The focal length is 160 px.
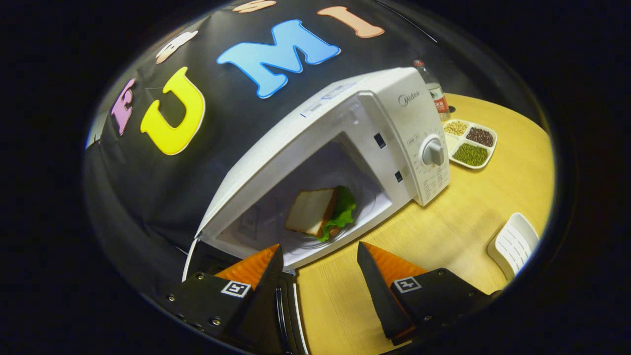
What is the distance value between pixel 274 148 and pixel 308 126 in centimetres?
5.3

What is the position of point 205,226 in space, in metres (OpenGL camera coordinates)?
(-0.169, -0.079, -0.184)

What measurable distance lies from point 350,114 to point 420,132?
0.082 m

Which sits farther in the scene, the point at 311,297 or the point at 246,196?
the point at 311,297

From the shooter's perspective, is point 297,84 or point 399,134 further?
point 297,84

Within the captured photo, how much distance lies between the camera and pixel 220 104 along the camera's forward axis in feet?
1.189

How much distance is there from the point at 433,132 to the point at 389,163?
0.253 feet

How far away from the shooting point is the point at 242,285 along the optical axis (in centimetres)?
6.6

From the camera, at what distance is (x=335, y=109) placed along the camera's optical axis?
0.138m

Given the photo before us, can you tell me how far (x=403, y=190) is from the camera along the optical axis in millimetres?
229

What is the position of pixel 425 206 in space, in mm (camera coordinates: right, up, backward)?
(205, -57, -242)

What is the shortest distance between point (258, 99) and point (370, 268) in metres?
0.510

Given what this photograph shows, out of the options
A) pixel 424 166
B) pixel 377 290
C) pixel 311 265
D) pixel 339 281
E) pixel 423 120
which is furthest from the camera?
pixel 311 265

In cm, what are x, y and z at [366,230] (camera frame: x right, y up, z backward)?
(9.2, -10.7, -27.3)

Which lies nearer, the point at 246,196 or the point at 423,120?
the point at 423,120

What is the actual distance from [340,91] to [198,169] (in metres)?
0.500

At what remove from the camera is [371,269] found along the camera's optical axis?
0.329 feet

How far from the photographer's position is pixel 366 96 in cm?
12.3

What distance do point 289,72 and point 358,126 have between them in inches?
15.98

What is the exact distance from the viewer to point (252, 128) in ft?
1.402

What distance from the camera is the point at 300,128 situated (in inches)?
6.04

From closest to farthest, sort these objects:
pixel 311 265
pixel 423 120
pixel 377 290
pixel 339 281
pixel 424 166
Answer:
pixel 377 290
pixel 423 120
pixel 424 166
pixel 339 281
pixel 311 265

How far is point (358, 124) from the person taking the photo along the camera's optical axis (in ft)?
0.499
